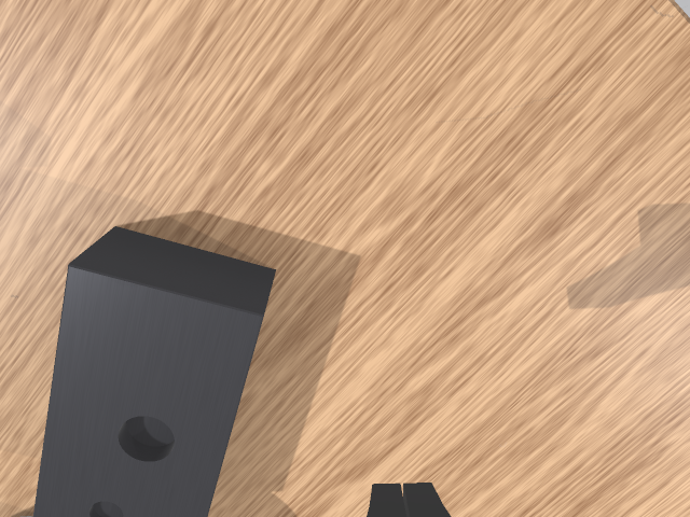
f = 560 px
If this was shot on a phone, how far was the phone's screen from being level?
Approx. 21 degrees
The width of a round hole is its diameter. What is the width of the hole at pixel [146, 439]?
Approx. 1.9 cm
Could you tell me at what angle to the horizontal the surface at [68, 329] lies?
Approx. 0 degrees
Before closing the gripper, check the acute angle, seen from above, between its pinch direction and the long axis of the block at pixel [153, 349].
Approx. 71 degrees
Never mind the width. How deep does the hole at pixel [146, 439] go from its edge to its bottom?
Approx. 0.8 cm
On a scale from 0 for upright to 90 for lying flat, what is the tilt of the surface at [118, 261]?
Approx. 0 degrees
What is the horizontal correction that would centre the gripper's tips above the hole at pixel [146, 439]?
Approx. 8.2 cm
